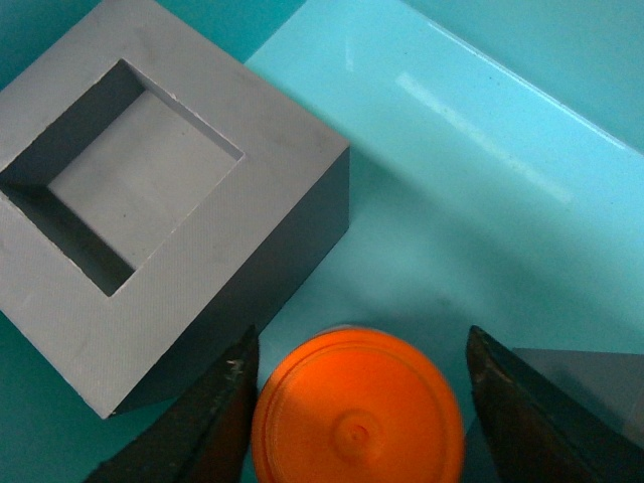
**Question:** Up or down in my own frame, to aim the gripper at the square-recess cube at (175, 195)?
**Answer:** It's up.

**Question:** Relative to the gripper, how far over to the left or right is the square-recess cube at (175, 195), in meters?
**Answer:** Around 0.052m to the left.

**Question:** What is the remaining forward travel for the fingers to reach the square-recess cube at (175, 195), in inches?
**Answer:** Roughly 1.4in.

